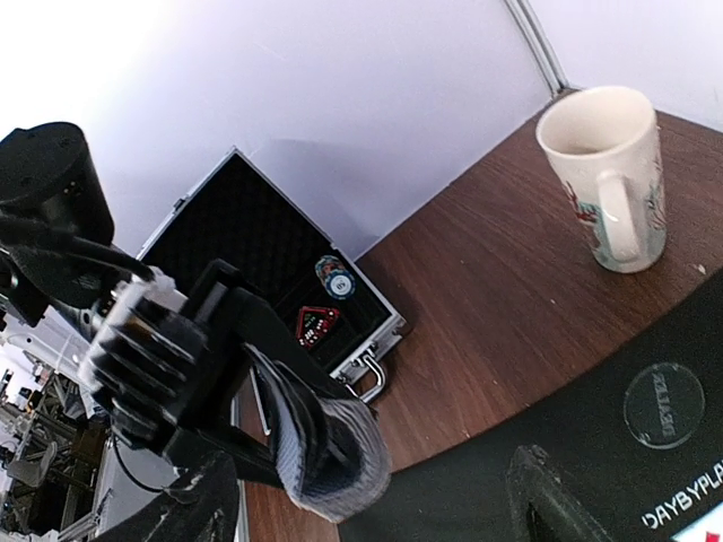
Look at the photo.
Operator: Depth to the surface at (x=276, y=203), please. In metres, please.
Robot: 0.50 metres
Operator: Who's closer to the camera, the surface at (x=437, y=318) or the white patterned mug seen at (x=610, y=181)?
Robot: The white patterned mug seen at (x=610, y=181)
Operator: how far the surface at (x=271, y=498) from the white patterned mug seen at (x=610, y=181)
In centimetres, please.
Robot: 44 centimetres
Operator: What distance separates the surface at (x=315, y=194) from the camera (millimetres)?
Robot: 574 millimetres
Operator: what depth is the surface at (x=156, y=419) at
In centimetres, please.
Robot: 8 centimetres
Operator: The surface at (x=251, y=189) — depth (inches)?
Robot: 19 inches
